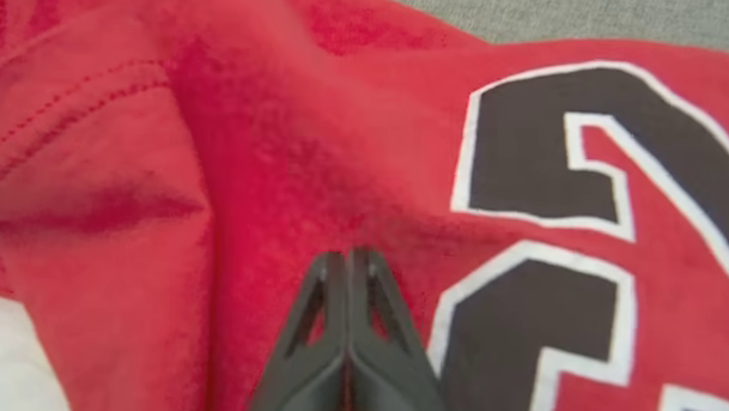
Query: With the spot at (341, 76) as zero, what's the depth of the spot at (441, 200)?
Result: roughly -2.6 cm
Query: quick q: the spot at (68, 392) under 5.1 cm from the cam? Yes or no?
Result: no
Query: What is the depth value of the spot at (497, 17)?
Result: roughly 18.5 cm
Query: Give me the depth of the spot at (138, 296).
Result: roughly 10.8 cm
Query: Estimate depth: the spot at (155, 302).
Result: roughly 10.7 cm
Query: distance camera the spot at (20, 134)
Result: roughly 11.5 cm
